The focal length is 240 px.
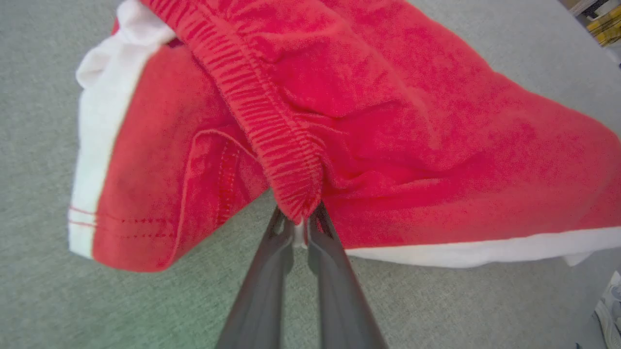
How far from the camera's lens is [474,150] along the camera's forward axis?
0.133 metres

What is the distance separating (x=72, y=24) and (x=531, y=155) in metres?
0.279

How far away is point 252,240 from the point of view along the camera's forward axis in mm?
110

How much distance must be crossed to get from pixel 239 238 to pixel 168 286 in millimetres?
34

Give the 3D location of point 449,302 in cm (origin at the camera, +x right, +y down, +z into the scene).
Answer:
(7.7, 6.4, 12.8)

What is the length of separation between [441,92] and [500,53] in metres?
0.157

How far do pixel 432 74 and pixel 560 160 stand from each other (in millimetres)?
92

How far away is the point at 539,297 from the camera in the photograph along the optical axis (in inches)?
5.64

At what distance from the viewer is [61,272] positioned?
0.088 meters

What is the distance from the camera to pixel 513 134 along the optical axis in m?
0.137

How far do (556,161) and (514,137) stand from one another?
0.029 metres

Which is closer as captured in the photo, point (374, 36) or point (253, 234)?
point (253, 234)

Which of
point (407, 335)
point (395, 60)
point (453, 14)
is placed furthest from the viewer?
point (453, 14)

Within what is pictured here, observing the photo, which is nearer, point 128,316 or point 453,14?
point 128,316

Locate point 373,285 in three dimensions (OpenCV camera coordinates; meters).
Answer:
(0.033, 0.052, 0.121)

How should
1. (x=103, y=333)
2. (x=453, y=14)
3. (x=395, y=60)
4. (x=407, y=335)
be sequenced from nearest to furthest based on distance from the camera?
1. (x=103, y=333)
2. (x=407, y=335)
3. (x=395, y=60)
4. (x=453, y=14)

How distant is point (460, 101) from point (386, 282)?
11.6cm

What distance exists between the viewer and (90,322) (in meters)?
0.087

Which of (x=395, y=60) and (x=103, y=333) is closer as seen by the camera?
(x=103, y=333)

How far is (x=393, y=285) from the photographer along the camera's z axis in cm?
12.4

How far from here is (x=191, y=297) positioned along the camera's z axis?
9.8 cm

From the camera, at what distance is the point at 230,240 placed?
0.356ft

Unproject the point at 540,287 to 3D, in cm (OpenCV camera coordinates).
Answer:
(15.0, 6.6, 14.6)
